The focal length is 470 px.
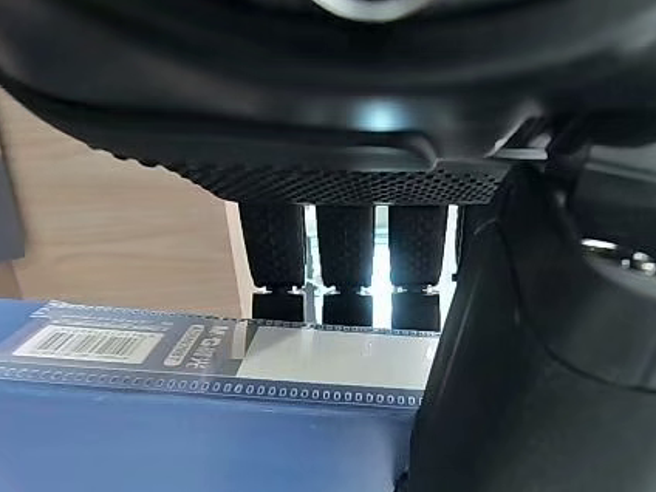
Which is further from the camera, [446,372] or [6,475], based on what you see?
[6,475]

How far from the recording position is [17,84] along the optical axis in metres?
0.067

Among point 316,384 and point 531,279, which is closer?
point 531,279

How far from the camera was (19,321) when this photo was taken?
0.402 ft

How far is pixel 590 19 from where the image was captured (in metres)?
0.047

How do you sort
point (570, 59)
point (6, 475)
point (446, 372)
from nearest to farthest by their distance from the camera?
point (570, 59) → point (446, 372) → point (6, 475)

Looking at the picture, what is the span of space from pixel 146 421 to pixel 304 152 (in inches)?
2.87

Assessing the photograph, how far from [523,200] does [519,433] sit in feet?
0.103

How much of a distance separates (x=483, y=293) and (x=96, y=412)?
0.287ft

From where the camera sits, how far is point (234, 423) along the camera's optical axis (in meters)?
0.099

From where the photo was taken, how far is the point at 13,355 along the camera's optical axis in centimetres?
11.4

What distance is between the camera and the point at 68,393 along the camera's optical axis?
0.106 meters

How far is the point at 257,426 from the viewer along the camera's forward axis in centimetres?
9.8

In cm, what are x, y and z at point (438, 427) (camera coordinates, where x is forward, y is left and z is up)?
(7.3, -1.8, -3.0)

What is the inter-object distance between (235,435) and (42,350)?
49 mm

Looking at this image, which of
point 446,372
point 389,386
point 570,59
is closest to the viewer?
point 570,59

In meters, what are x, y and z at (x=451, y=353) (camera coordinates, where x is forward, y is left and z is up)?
(0.070, -0.019, -0.017)

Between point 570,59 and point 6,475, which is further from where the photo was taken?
point 6,475

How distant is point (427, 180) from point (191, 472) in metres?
0.083

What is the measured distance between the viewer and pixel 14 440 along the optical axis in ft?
0.372

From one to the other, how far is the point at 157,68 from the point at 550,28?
43 millimetres

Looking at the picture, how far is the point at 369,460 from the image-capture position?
0.095 m

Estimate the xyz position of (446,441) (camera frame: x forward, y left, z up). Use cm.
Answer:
(7.1, -1.9, -3.1)
